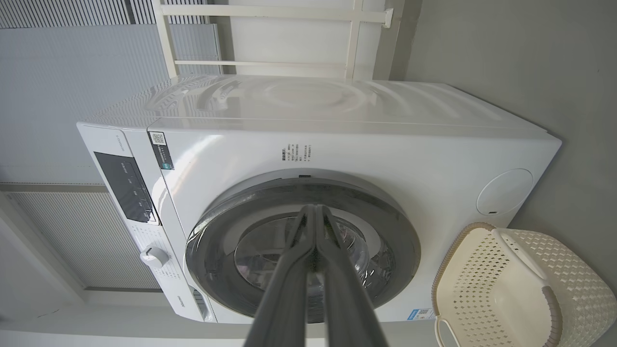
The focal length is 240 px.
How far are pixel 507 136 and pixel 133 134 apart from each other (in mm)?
577

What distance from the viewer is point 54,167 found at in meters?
1.21

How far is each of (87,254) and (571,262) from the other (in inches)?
88.93

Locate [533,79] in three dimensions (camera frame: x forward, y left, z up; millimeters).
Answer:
(445, -440, 183)

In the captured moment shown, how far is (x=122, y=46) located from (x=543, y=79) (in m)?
1.34

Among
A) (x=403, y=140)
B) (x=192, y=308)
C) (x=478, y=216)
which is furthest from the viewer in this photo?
(x=192, y=308)

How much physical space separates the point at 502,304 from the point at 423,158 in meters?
0.39

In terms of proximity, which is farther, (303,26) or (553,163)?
(303,26)

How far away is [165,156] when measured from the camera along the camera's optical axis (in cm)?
36.1

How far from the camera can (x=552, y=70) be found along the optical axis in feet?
1.34

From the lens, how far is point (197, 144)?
356mm

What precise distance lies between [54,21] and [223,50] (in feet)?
2.18

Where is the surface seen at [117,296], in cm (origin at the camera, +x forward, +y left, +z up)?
(170.7, 141.4, -91.4)

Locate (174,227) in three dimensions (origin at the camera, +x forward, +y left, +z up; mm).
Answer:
(447, 254, -103)

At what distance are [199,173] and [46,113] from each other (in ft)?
4.21

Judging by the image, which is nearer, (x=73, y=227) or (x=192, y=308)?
(x=192, y=308)

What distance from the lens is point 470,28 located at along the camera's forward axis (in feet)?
2.06

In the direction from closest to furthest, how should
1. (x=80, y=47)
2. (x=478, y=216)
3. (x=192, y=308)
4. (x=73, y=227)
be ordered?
(x=478, y=216), (x=192, y=308), (x=80, y=47), (x=73, y=227)

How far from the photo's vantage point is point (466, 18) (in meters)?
0.64

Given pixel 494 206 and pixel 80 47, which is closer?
pixel 494 206

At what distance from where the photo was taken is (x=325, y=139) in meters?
0.36

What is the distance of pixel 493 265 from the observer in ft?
1.61

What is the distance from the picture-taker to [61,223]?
139.5cm
